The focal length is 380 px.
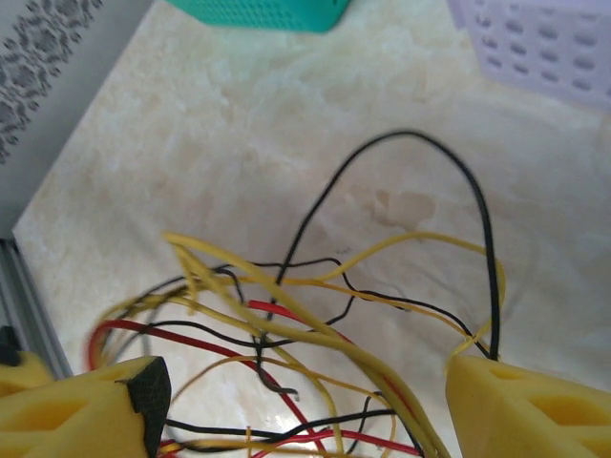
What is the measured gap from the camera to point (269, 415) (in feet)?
0.755

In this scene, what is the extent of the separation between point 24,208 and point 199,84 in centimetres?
41.3

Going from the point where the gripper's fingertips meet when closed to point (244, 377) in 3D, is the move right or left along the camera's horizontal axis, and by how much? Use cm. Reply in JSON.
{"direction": "left", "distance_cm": 4.1}

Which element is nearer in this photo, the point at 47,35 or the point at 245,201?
the point at 245,201

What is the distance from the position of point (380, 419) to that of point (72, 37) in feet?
2.122

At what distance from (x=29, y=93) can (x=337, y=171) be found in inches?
21.02

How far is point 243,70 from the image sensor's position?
36.2 cm

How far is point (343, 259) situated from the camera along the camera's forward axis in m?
0.238

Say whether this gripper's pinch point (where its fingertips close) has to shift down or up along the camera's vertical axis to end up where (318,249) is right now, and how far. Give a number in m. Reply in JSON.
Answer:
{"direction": "up", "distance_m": 0.024}

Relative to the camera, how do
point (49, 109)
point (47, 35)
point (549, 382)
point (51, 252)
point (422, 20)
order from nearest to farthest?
1. point (549, 382)
2. point (422, 20)
3. point (51, 252)
4. point (47, 35)
5. point (49, 109)

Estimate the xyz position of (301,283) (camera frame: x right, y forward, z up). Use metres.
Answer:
(-0.003, 0.248, -0.033)

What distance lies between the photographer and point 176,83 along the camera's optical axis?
1.396 ft

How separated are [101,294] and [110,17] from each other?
447mm

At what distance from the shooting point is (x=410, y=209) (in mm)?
225

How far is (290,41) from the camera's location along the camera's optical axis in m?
0.337

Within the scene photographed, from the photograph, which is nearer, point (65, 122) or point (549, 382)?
point (549, 382)

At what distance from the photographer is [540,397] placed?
70mm

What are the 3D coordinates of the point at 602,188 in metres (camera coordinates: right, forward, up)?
(0.140, 0.175, 0.021)

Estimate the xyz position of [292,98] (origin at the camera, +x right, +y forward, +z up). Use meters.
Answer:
(-0.011, 0.311, 0.112)

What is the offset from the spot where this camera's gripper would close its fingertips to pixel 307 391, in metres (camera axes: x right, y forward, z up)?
(0.001, 0.129, -0.059)

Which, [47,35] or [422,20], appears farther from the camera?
[47,35]

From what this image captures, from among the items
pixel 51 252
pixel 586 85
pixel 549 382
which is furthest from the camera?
pixel 51 252

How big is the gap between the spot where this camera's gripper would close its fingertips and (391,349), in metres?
0.123

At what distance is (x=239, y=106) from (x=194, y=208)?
0.104 m

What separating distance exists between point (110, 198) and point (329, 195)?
0.943 ft

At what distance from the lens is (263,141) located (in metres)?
0.313

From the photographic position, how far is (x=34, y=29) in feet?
1.693
